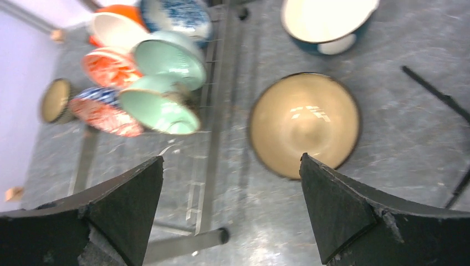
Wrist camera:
[request] To push the tan bowl at column 306, row 116 off the nearer of the photo's left and right edges, which side of it do I poke, left or right? Answer in JSON.
[reply] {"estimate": "left"}
[request] If this photo were rotated 90 degrees counterclockwise, would the tan bowl at column 306, row 116 end up nearer the top or bottom? Answer in JSON.
[reply] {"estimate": "top"}
